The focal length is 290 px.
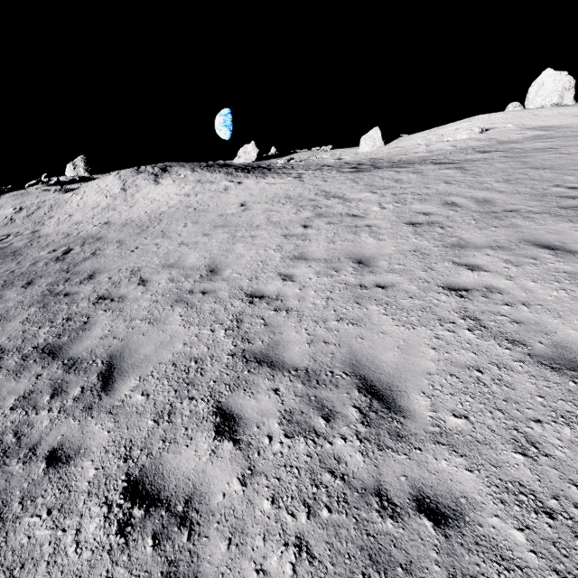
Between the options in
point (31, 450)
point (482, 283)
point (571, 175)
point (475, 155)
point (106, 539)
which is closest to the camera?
point (106, 539)

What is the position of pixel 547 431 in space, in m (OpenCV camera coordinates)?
(2.69, 1.48, 3.00)

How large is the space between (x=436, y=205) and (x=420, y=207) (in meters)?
0.54

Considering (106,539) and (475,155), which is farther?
(475,155)

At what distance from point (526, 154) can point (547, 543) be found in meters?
19.6

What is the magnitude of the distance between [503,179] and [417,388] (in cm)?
1235

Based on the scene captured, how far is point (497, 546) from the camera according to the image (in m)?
2.28

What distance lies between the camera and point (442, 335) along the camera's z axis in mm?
4516

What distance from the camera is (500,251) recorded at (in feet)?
21.8

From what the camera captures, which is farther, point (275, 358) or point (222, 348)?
point (222, 348)

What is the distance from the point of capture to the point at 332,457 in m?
3.06

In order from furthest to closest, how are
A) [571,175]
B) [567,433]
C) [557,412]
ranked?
[571,175]
[557,412]
[567,433]

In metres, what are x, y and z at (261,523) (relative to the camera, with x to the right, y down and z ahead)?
(-0.25, 2.11, 2.60)

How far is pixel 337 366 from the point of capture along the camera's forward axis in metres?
4.26

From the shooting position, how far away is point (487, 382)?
364 cm

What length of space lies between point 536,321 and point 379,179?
44.4ft

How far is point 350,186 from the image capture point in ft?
51.9

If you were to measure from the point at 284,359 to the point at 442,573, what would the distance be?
2.84 meters

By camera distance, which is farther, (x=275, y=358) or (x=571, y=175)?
(x=571, y=175)

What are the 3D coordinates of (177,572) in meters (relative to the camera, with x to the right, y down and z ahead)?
(-0.91, 2.31, 2.36)

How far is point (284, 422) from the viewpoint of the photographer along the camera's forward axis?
3512mm

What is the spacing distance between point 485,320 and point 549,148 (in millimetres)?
18119

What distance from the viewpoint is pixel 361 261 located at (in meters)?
7.37
